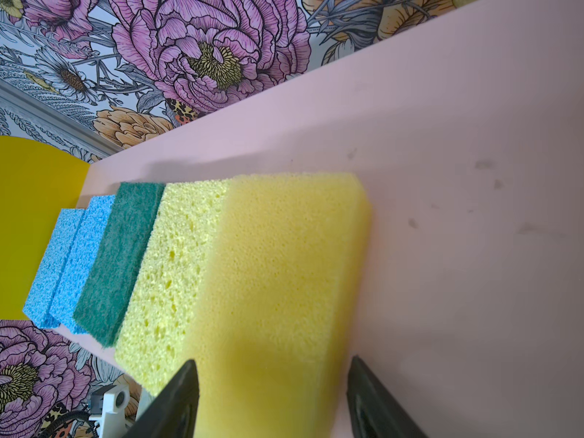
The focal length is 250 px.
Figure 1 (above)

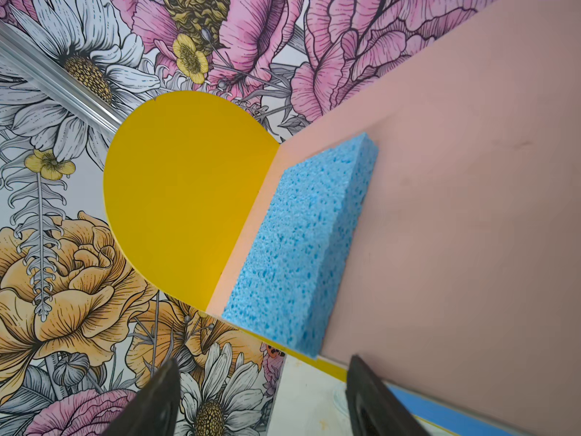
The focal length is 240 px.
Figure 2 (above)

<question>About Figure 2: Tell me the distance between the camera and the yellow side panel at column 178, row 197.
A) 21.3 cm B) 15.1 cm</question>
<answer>A)</answer>
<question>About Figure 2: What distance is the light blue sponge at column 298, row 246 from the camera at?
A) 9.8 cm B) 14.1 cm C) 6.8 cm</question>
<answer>B)</answer>
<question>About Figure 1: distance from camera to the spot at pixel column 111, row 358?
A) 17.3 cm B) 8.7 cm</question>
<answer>A)</answer>
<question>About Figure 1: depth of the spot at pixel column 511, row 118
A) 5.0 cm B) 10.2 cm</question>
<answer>B)</answer>
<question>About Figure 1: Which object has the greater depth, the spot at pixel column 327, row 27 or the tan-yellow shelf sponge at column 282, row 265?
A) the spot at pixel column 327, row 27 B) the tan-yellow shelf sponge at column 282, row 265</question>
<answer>A)</answer>
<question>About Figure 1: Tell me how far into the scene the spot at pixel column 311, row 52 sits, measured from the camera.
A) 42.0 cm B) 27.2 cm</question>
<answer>A)</answer>
